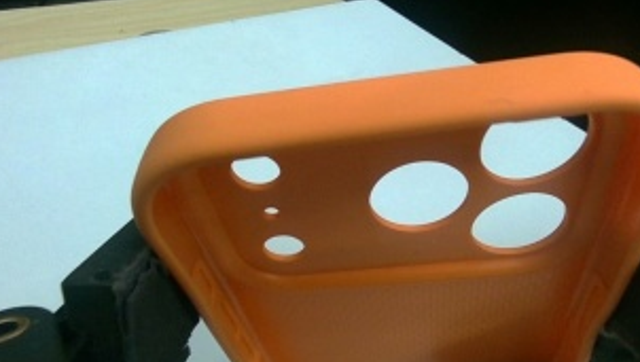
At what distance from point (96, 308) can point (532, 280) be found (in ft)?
0.241

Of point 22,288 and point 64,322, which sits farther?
point 22,288

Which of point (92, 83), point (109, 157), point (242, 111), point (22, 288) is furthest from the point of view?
point (92, 83)

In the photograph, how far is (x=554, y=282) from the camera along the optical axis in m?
0.083

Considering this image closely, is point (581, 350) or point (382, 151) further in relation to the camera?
point (581, 350)

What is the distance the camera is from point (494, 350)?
9.6 cm

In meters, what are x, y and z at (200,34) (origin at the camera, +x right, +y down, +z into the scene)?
(-0.094, -0.115, 0.372)

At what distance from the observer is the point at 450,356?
0.098m

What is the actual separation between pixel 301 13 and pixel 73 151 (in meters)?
0.263

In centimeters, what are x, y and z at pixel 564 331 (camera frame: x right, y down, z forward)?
(5.1, 3.1, 9.1)

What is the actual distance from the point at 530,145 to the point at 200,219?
35.1 centimetres

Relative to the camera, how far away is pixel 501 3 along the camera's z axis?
931 millimetres

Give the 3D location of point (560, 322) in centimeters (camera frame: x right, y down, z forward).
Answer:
(4.9, 2.9, 9.0)

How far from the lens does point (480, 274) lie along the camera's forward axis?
83mm

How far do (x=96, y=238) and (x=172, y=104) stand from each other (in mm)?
111

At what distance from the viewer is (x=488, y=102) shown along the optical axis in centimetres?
5.6

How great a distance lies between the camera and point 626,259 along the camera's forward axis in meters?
0.071

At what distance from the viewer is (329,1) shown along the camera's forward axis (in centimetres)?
53.3

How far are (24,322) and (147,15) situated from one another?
0.402m

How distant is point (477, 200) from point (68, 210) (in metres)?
0.212

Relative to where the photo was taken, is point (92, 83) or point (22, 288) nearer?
point (22, 288)

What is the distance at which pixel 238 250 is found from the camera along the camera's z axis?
0.275ft

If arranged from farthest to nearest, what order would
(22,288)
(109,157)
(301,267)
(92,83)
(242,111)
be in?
1. (92,83)
2. (109,157)
3. (22,288)
4. (301,267)
5. (242,111)
